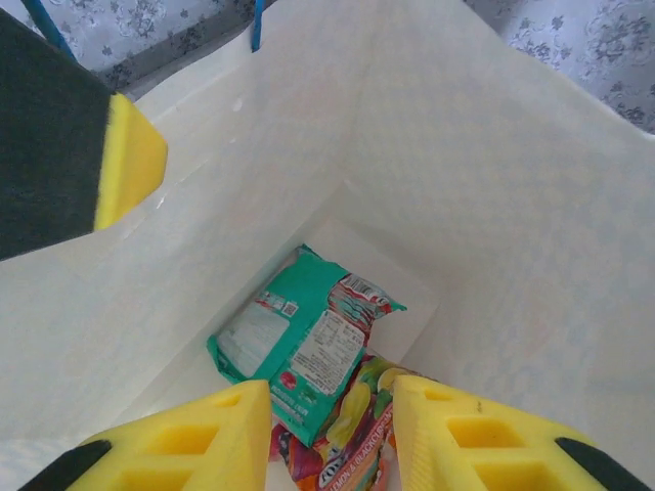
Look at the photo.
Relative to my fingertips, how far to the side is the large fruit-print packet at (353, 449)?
right 0.016 meters
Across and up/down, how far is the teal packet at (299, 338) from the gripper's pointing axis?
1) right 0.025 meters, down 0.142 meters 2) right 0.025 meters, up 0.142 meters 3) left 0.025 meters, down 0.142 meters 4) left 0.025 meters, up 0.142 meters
3
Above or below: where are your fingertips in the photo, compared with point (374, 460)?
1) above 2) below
1
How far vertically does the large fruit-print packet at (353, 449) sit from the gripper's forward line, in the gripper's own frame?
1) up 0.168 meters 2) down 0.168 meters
2
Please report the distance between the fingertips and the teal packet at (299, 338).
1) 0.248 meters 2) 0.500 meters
1
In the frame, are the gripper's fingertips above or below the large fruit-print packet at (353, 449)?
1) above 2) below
1
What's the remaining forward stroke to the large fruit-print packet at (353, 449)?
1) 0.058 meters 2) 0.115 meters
2
